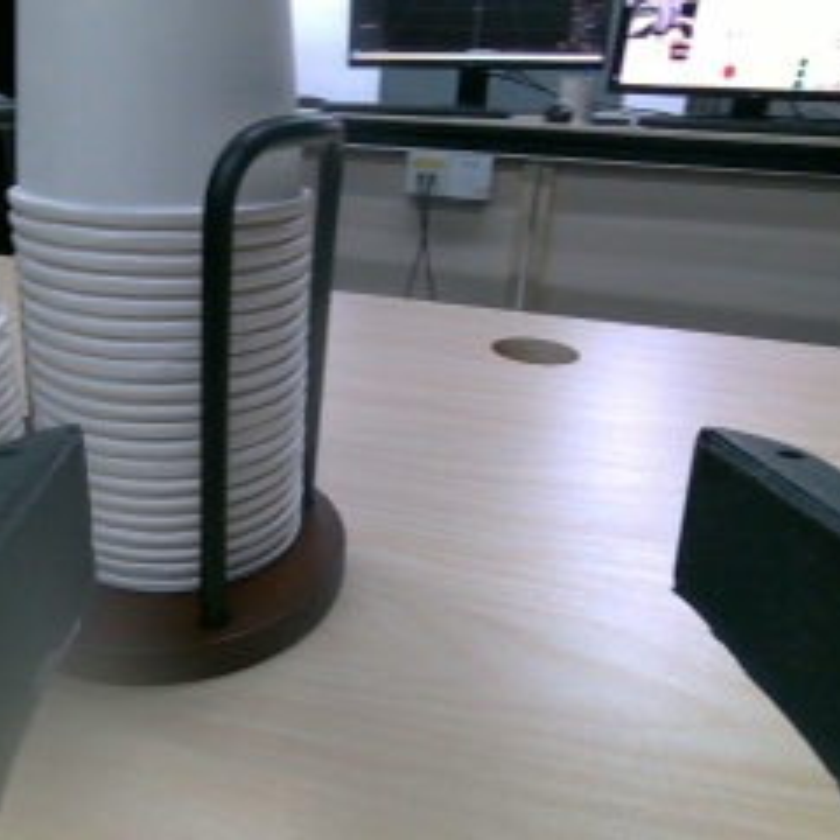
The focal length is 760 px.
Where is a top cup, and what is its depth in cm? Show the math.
Pixel: (152, 75)
Edges: (19, 105), (292, 105)
Span in the image = 292 - 19 = 273 px
True span ≈ 6.1 cm
Distance = focal length × true span / span in the image = 760 × 6.1 / 273 = 17.0 cm
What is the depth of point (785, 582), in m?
0.079
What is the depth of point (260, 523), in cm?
20.4
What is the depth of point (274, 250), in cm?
17.9
